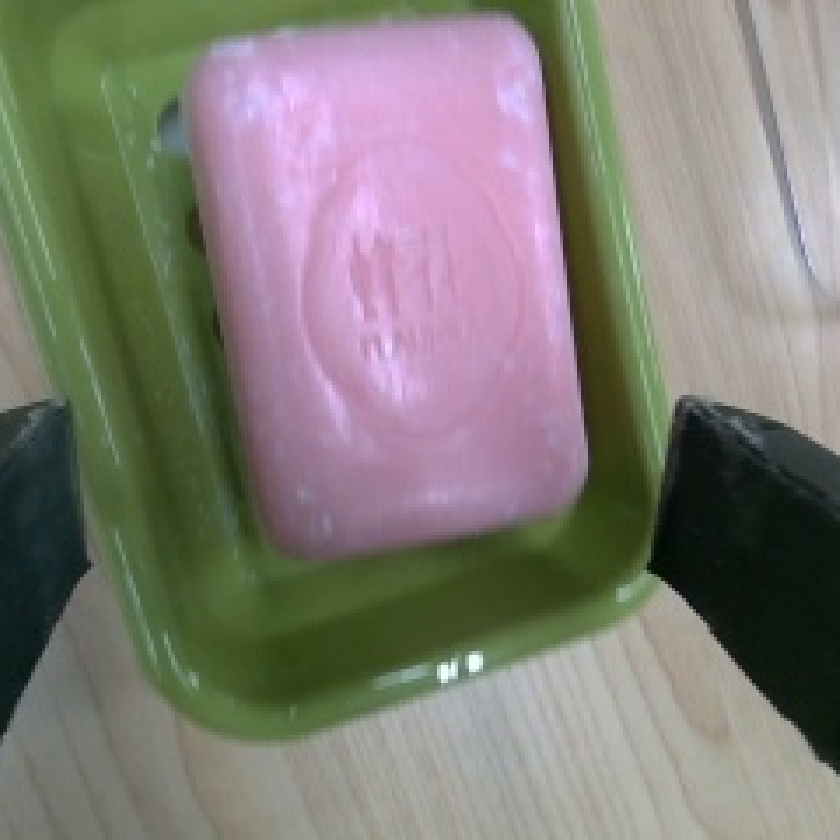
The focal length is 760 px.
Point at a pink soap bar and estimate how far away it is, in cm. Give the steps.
Location: (369, 131)
Edge pixels: (222, 309), (561, 257)
Size in pixels = √((561 − 222)² + (309 − 257)²) = 343 px
Physical size ≈ 5.1 cm
Depth = focal length × physical size / size in pixels = 760 × 5.1 / 343 = 11.3 cm
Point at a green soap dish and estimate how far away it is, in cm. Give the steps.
Location: (285, 642)
Edge pixels: (54, 381), (639, 273)
Size in pixels = √((639 − 54)² + (381 − 273)²) = 595 px
Physical size ≈ 9.2 cm
Depth = focal length × physical size / size in pixels = 760 × 9.2 / 595 = 11.8 cm
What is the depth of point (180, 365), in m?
0.119
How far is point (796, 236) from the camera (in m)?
0.169
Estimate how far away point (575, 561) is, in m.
0.133
